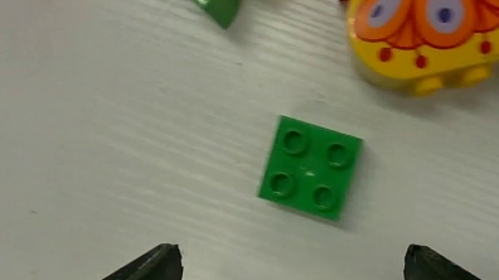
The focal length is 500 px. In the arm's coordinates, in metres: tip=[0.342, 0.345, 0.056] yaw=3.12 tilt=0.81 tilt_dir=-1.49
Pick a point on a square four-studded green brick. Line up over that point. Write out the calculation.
Square four-studded green brick: at (310, 167)
Going straight down, the gripper lands at: (306, 232)
Gap right in the picture: about 0.003 m
Gap up in the picture: about 0.026 m
Picture right, in the arm's axes = (cos(yaw), sin(yaw)) = (cos(3.12), sin(3.12)) = (-1.000, 0.022)
Picture up, in the arm's axes = (-sin(yaw), cos(yaw)) = (-0.022, -1.000)
Move = gap right * picture right + gap up * picture up = 0.003 * (-1.000, 0.022) + 0.026 * (-0.022, -1.000) = (-0.004, -0.026) m
Target = tip + move = (0.342, 0.345) + (-0.004, -0.026) = (0.338, 0.319) m
Length of the move = sqrt((-0.004)^2 + (-0.026)^2) = 0.026 m
Lined up to begin with (within 0.02 m)? 0.026 >= 0.02, so no
